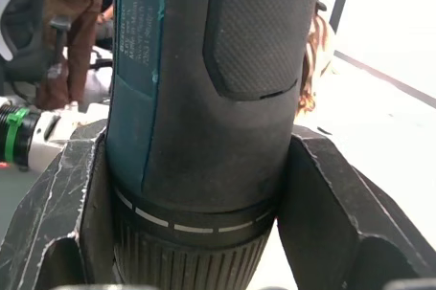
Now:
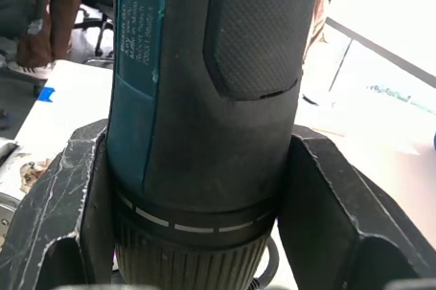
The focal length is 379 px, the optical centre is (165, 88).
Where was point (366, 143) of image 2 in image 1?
[382, 169]
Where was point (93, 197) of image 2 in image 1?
on the gripper
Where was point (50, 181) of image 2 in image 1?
on the gripper
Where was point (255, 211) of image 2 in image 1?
on the gripper
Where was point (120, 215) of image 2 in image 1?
on the gripper
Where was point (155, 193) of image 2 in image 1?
on the gripper
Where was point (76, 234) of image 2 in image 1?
on the gripper
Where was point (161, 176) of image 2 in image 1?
on the gripper
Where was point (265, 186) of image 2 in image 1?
on the gripper
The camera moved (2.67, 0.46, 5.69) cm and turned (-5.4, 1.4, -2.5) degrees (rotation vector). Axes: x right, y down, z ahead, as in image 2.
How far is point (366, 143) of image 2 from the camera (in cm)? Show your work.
Same point in image 1: (382, 169)
Lens distortion: small
Without the rotation = (382, 169) rotated by (5.4, -1.4, 2.5) degrees = (364, 140)
Disparity in y = 140 - 143 = -3 px, too small to triangulate
Estimated depth ≈ 60.9 cm
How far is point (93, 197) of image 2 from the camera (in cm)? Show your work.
Same point in image 1: it moves with the camera, so can't triangulate
Estimated depth ≈ 6.4 cm
